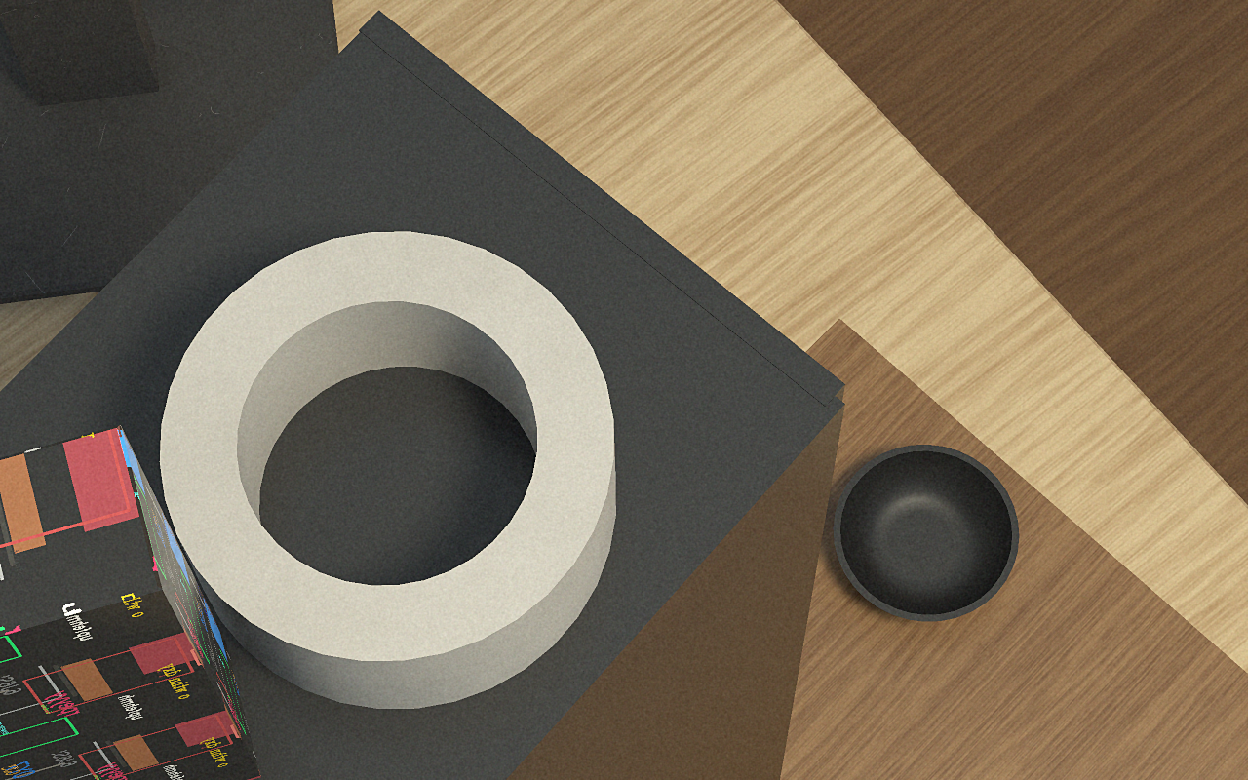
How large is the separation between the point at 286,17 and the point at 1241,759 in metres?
0.540

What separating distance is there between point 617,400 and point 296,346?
91 mm

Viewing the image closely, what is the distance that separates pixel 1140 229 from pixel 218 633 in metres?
1.674

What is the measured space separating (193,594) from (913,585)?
0.638 meters

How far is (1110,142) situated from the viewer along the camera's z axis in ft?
7.900

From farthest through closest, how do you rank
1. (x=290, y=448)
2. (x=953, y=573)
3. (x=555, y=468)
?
(x=953, y=573) → (x=290, y=448) → (x=555, y=468)

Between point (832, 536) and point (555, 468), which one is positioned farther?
point (832, 536)

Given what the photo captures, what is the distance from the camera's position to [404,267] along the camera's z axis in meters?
0.800

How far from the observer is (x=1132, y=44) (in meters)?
2.437

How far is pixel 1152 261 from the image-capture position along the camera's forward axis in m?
2.374

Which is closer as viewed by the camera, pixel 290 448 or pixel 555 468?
pixel 555 468

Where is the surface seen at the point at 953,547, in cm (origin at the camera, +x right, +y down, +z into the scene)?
(14.2, 6.8, 133.9)

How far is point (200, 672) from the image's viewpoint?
702mm

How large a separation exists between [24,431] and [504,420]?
0.424 ft

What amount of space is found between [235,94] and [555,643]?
0.647 m

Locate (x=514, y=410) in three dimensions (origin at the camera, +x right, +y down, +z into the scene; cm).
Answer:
(-2.9, 0.6, 83.2)

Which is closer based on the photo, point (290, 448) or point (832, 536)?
point (290, 448)

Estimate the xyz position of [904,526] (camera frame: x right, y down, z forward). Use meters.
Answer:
(0.121, 0.059, 1.342)

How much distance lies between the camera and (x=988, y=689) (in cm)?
132.1

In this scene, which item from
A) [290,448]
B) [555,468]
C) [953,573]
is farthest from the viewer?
[953,573]

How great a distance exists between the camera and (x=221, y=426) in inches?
30.93

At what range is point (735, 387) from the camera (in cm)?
83.9

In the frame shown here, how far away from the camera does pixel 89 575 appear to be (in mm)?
641
